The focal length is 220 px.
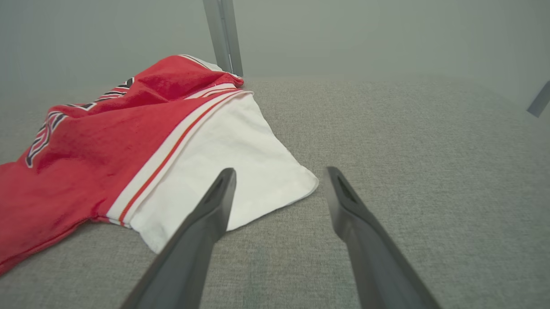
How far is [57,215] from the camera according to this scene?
0.477ft

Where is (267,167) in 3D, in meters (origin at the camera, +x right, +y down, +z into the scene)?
(-0.007, 0.011, 0.189)

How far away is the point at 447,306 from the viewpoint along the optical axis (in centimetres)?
11.9

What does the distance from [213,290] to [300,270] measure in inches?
2.07

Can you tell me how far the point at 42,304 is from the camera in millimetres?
122

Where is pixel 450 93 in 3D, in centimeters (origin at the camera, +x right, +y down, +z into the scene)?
(23.1, -8.0, 29.2)

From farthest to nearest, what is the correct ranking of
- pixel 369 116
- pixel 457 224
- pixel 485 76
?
pixel 485 76, pixel 369 116, pixel 457 224

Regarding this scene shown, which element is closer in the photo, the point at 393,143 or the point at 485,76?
the point at 393,143

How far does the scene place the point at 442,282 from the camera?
0.127 m

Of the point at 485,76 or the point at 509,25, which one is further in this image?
the point at 485,76

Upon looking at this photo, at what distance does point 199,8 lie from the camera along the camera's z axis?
1.686 ft

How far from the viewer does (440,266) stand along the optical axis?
134 mm

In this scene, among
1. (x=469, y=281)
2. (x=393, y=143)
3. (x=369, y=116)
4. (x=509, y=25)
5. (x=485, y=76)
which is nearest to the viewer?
(x=469, y=281)

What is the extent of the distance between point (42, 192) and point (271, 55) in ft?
1.758

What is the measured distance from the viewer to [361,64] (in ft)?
1.904

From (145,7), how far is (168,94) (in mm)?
417

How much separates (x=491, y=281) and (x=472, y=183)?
0.080 meters

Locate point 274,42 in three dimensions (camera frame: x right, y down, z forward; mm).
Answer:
(-1, -283, 558)

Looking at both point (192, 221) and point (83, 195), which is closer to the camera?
point (192, 221)

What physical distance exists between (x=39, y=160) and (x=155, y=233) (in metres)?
0.121

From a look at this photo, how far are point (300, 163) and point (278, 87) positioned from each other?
15.9cm

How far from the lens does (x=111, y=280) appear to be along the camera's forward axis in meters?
0.132

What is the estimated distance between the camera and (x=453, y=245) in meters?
0.142
